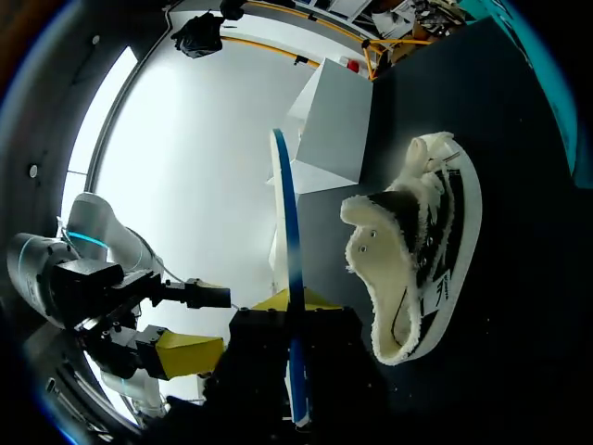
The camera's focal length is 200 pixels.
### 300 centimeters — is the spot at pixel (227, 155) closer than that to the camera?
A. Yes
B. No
A

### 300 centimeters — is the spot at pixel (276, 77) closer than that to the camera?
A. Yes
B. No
A

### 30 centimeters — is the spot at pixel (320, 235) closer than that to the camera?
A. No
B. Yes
A

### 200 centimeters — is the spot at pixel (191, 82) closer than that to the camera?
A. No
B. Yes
B

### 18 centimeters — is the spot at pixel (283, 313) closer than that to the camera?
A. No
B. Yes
B

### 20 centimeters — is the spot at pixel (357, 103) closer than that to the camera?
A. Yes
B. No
B

